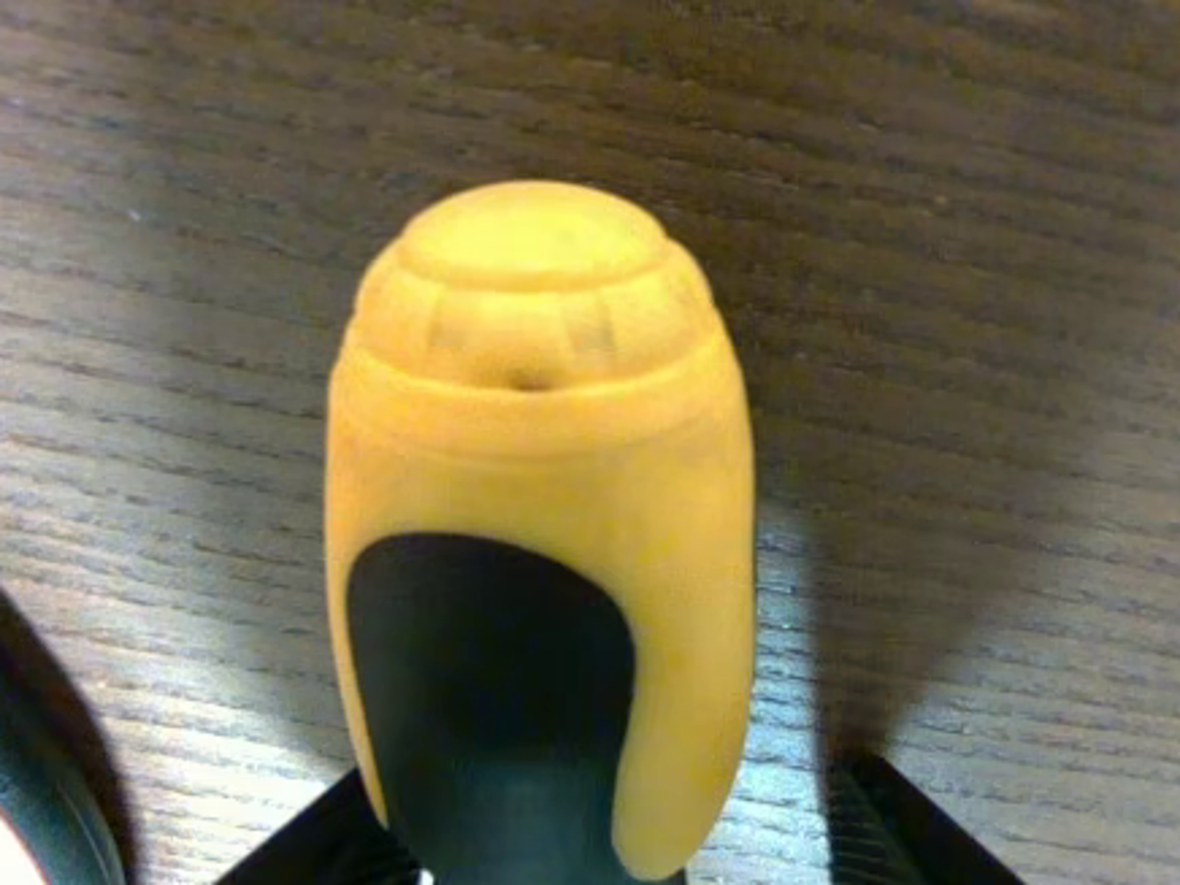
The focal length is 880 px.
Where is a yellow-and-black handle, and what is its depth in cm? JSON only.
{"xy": [537, 474], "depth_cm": 4.6}
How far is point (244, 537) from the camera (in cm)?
8.1
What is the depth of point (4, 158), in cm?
6.6
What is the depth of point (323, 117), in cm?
6.4
